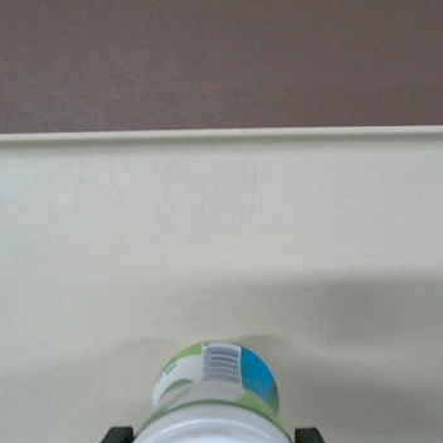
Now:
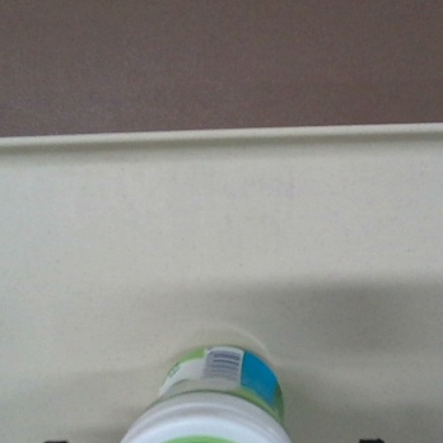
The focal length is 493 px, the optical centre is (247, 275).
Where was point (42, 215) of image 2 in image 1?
[44, 199]
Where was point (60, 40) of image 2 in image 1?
[59, 50]
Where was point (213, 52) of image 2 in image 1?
[189, 63]
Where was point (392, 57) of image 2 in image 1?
[341, 69]
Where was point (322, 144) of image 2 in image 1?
[281, 142]
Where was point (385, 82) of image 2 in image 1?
[334, 90]
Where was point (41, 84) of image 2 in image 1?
[43, 88]
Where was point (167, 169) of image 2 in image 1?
[150, 162]
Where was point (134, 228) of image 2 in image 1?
[122, 211]
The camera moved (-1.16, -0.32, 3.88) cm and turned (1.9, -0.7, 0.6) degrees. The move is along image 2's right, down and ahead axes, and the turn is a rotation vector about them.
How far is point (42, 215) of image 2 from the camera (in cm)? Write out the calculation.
Same point in image 1: (44, 199)
Lens distortion: small
With the camera's turn undone = (44, 199) rotated by (-1.9, 0.7, -0.6) degrees = (51, 218)
Parallax in x = 51 - 42 = 9 px, too small to triangulate
Estimated depth ≈ 19.9 cm
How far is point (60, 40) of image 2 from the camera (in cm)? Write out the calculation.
Same point in image 1: (59, 50)
Lens distortion: small
With the camera's turn undone = (59, 50) rotated by (-1.9, 0.7, -0.6) degrees = (66, 72)
Parallax in y = 72 - 40 = 32 px
Pixels from centre = 72 - 275 = -203 px
Depth = (focal length · move down - pixels from centre · move ahead) / parallax = (493 · (-0.32) - (-203) · 3.88) / 32 = (-157.76 - (-787.64)) / 32 = 629.88 / 32 = 19.7 cm
